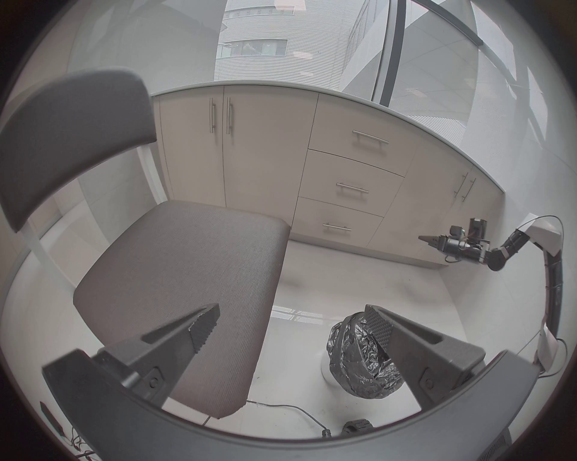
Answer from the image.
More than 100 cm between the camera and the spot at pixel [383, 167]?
no
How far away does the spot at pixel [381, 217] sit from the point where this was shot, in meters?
0.712 m
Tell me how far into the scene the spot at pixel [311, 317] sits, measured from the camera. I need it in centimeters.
61.9 cm
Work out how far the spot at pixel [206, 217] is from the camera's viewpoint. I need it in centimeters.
31.9 cm
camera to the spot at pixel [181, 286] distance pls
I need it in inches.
7.5 in
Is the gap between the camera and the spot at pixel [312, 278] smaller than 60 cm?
no
